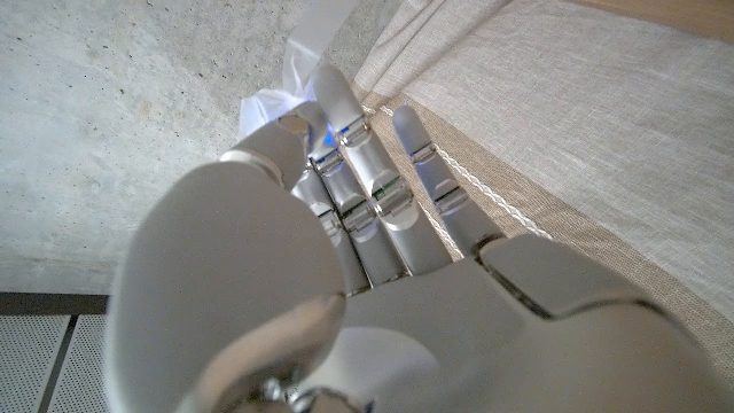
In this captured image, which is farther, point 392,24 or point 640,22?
point 392,24

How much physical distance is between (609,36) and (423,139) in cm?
48.6

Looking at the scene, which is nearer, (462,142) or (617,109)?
(617,109)

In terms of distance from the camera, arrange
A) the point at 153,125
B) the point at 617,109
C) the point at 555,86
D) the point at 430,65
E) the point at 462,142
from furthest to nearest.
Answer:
the point at 153,125 → the point at 430,65 → the point at 462,142 → the point at 555,86 → the point at 617,109

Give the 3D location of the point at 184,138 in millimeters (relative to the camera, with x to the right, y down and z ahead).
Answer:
(-536, -208, 770)

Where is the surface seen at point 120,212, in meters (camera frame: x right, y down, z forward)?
(-0.789, -0.001, 0.836)

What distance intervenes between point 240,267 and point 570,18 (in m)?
0.630

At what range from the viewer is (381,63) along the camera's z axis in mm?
764

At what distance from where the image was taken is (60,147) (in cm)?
66.4

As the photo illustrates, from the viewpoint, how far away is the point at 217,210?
0.172 feet

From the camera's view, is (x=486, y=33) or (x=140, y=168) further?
(x=140, y=168)

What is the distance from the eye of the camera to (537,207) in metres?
0.407

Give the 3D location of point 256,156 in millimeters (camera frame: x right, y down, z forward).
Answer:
(-30, -15, 73)

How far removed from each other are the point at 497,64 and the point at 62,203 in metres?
1.201

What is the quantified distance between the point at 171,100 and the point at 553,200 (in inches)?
35.76

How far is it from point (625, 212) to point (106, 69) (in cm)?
103.7

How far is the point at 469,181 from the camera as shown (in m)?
0.496

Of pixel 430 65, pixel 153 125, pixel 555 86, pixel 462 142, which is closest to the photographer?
pixel 555 86

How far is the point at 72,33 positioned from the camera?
1.801ft

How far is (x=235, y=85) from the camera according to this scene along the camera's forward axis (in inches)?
29.03

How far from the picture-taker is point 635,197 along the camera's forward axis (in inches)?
12.99

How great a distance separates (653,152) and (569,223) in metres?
0.121

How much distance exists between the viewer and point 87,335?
2.959 ft
